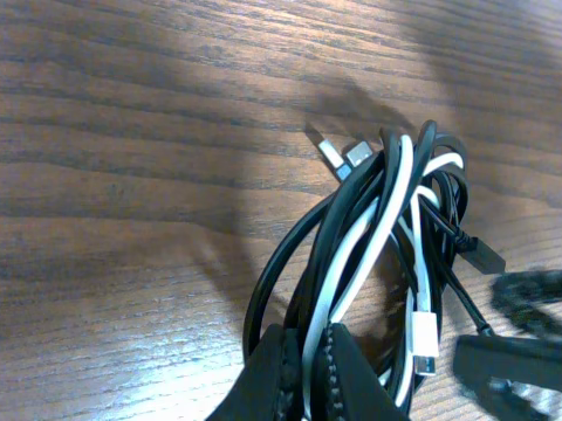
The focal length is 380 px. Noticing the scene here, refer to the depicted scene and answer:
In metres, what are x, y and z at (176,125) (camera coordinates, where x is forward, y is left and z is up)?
(0.141, 0.038, 0.031)

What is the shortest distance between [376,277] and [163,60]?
0.123 meters

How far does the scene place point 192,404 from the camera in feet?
0.444

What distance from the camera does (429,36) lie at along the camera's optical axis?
7.47 inches

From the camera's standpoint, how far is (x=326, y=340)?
0.088 metres

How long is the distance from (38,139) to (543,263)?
0.251 metres

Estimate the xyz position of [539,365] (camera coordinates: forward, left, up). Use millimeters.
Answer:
(95, -68, -41)

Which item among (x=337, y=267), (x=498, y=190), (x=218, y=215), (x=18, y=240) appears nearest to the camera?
(x=337, y=267)

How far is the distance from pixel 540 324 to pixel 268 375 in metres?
0.125

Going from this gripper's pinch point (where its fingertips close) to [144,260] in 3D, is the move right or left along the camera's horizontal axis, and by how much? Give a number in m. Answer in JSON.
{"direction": "left", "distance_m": 0.052}

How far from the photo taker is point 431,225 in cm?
15.8

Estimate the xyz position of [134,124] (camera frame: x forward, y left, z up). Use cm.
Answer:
(13.5, 5.1, 3.0)

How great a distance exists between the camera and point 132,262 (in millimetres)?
132

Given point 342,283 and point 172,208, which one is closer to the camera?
point 342,283

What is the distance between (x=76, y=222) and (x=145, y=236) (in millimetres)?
21

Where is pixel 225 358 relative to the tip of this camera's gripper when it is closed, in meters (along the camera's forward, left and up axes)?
(0.046, 0.026, -0.020)

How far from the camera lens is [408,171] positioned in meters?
0.098

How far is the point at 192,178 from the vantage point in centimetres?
14.1

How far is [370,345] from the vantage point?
0.536ft

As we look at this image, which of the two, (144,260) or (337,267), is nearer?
(337,267)

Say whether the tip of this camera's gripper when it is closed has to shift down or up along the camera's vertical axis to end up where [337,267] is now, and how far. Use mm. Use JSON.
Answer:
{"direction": "up", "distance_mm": 19}

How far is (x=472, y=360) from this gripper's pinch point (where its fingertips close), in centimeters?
5.6

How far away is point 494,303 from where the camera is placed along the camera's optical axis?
0.626 ft

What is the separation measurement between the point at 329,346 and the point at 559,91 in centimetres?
24.5

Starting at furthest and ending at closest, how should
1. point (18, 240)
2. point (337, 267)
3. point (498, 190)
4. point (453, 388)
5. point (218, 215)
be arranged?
point (498, 190) > point (453, 388) > point (218, 215) > point (18, 240) > point (337, 267)

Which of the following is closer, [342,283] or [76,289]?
[342,283]

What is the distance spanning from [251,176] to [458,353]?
9.5 cm
